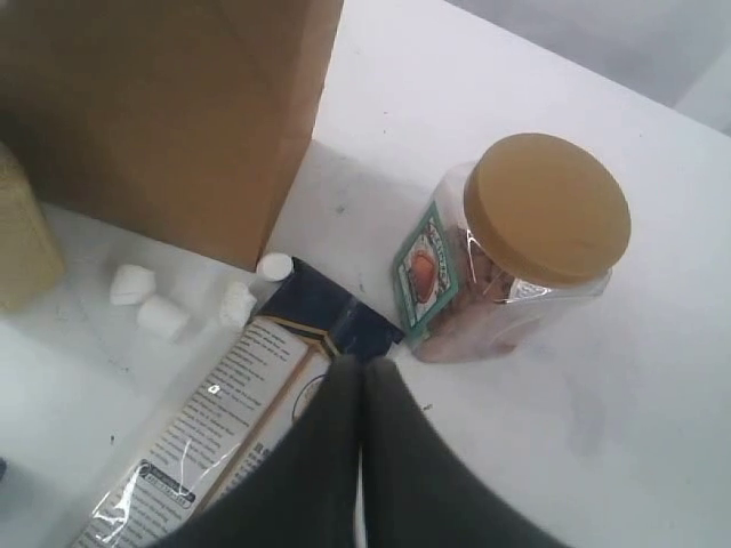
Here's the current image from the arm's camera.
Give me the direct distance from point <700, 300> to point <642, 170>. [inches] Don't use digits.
Six inches
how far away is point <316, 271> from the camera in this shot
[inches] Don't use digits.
Sixteen inches
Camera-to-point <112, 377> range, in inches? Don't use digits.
Fourteen inches
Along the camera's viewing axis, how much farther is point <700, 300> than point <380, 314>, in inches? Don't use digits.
Three inches
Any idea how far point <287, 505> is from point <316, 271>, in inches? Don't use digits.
Fourteen inches
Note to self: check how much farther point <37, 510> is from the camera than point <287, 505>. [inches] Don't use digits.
Ten inches
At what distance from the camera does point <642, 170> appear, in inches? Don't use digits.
Twenty-two inches
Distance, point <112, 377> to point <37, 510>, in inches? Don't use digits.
Three inches
